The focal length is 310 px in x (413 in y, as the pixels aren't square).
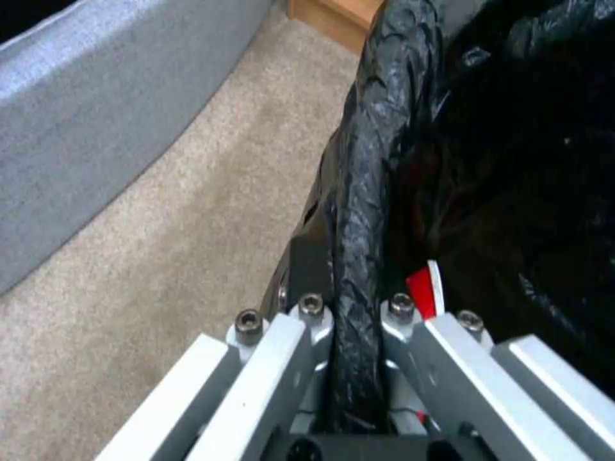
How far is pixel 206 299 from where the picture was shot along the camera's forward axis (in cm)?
41.4

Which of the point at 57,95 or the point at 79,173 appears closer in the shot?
the point at 57,95

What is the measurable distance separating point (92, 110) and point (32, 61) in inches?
2.51

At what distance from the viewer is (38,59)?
1.001 feet

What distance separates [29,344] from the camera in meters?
0.36

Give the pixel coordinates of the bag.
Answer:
(365, 193)

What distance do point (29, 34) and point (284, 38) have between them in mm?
435

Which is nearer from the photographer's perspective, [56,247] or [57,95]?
[57,95]

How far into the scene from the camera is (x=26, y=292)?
0.39 m

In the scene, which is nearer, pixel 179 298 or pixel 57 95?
pixel 57 95

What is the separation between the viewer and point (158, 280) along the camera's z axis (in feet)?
1.36

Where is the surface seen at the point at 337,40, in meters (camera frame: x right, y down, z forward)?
(0.060, -0.300, 0.661)

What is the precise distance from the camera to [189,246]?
43.9 centimetres

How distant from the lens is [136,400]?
1.169 ft

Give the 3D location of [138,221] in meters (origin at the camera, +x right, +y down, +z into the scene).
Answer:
(-0.243, -0.009, 0.442)

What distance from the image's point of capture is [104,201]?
0.43 meters

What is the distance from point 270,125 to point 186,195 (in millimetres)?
172

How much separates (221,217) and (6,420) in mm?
290
